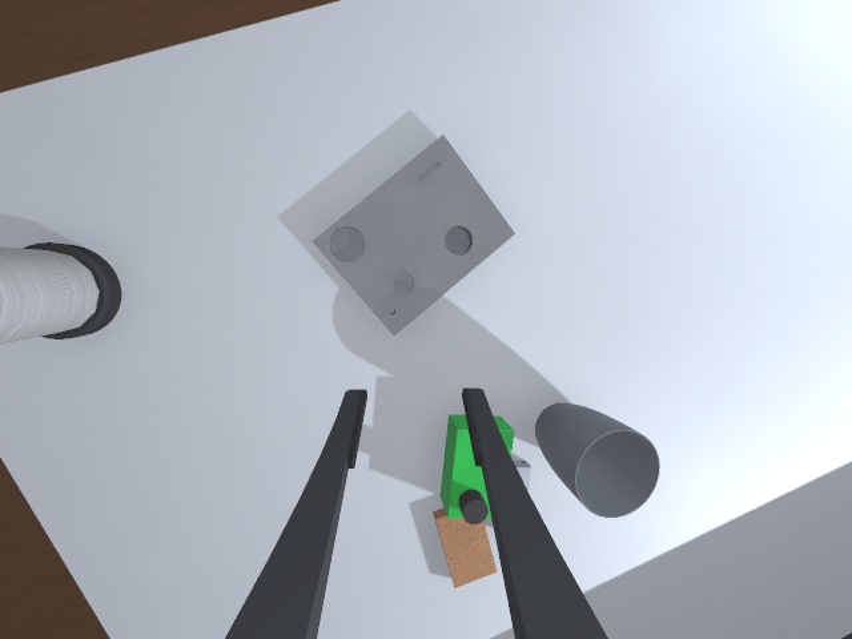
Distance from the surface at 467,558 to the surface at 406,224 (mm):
399
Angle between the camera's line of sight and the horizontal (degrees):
79
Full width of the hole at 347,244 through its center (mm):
37
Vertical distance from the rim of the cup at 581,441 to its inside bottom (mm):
104
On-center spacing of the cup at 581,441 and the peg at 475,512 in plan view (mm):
139
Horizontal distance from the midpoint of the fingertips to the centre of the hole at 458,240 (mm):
117
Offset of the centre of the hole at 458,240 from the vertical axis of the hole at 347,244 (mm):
118
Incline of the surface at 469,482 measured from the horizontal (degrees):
1
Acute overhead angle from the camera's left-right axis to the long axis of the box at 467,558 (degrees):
75
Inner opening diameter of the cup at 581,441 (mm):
87
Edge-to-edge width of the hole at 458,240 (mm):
31
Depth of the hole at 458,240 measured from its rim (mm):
15
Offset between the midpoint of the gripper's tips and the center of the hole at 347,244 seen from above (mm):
89
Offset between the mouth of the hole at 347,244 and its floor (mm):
8
